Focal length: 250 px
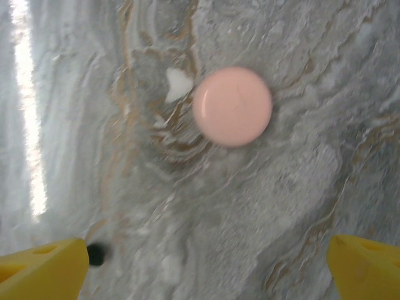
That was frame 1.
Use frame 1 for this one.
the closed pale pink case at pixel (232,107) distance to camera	0.146m
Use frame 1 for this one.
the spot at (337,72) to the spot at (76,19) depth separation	0.024m
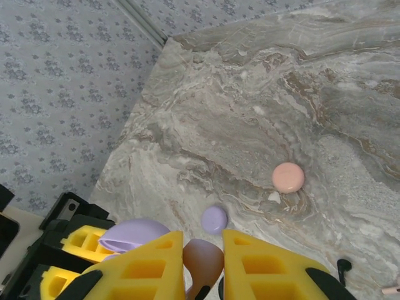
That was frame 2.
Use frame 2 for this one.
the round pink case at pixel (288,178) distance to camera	0.377m
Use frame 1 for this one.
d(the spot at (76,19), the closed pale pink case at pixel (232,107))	0.107m
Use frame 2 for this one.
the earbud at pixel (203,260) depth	0.086m
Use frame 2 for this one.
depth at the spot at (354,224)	0.321m
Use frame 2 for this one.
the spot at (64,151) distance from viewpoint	0.688m
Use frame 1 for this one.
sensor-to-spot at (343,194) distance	0.186m
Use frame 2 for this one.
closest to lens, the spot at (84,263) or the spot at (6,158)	The spot at (84,263)
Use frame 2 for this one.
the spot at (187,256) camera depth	0.087m
